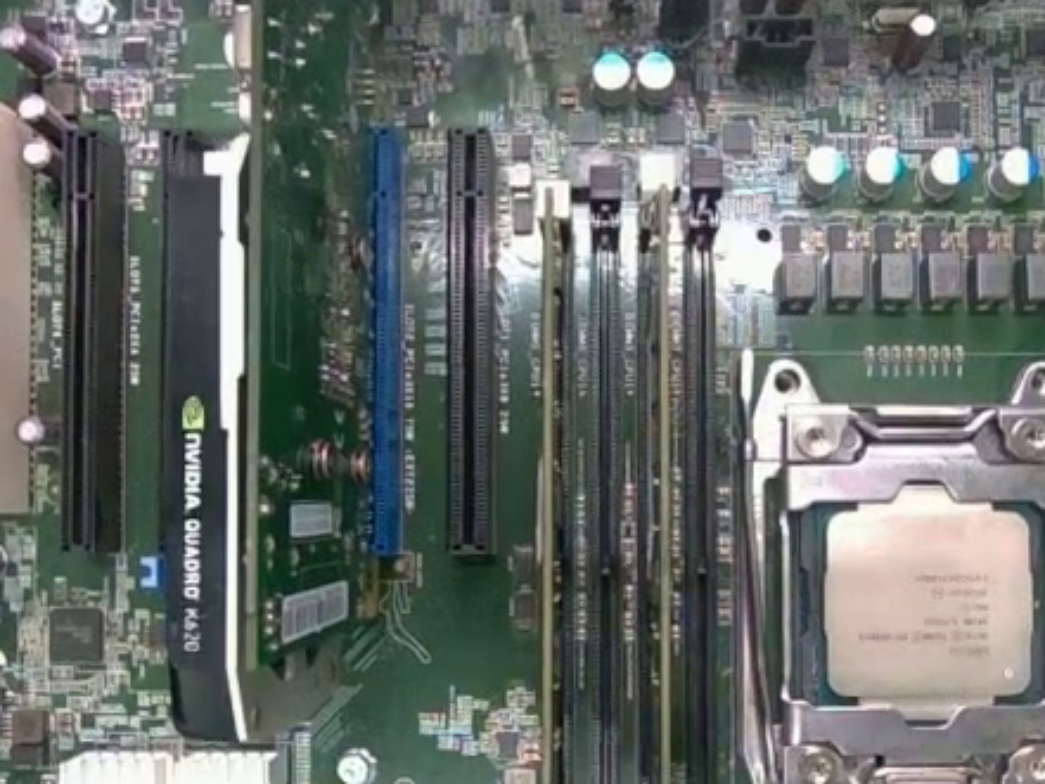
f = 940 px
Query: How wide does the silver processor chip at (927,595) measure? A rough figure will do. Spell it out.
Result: Four centimetres
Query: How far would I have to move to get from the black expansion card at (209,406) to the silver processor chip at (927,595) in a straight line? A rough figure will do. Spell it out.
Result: Fourteen centimetres
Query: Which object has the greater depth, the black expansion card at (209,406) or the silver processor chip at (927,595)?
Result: The silver processor chip
